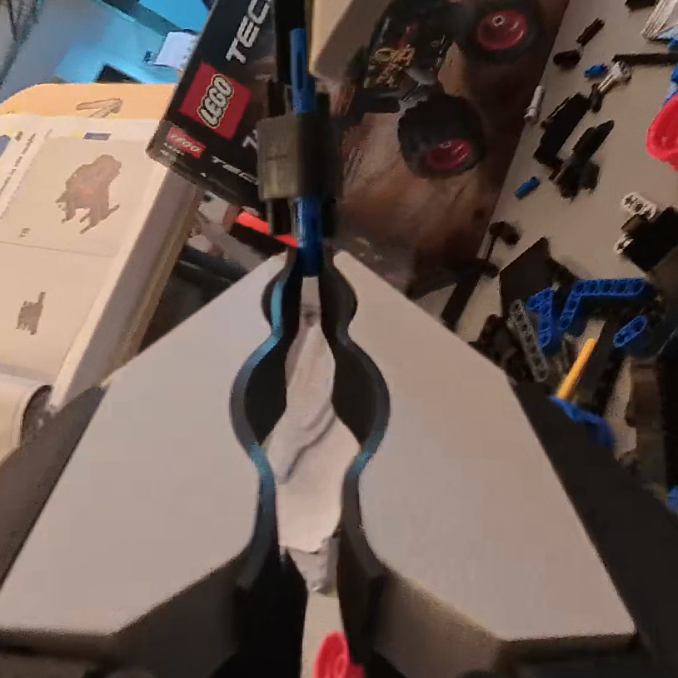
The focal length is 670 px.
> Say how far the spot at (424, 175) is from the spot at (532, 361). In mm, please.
139 millimetres.
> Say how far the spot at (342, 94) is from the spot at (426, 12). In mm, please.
75 millimetres.
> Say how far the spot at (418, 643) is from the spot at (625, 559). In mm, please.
24 millimetres.
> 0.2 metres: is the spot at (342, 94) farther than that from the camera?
Yes.
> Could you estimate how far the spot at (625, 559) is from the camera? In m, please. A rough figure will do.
0.07 metres.
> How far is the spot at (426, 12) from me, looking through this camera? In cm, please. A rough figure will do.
38 centimetres.
